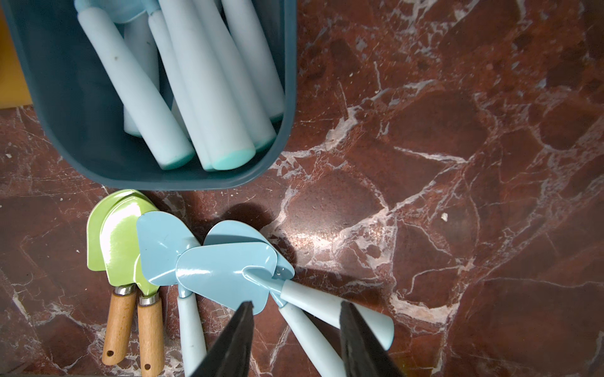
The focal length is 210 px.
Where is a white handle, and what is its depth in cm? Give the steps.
Location: (326, 360)
Edge pixels: (303, 349), (323, 335)
Apparent span = √((323 - 303)² + (349 - 335)²) = 24 px
Real span ≈ 2.3 cm
Depth = focal length · real span / apparent span = 210 · 2.3 / 24 = 20.1 cm
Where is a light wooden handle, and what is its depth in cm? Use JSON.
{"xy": [122, 304], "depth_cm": 23.0}
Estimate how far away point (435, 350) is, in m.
0.221
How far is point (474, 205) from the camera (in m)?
0.180
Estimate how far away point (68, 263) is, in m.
0.252
